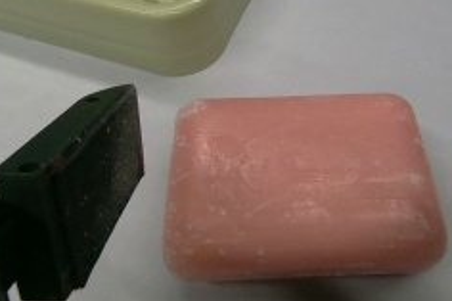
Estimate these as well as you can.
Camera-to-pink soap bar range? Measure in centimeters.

11.3 centimetres.

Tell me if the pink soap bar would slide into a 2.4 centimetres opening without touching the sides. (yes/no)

No.

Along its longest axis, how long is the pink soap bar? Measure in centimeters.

7.3 centimetres.

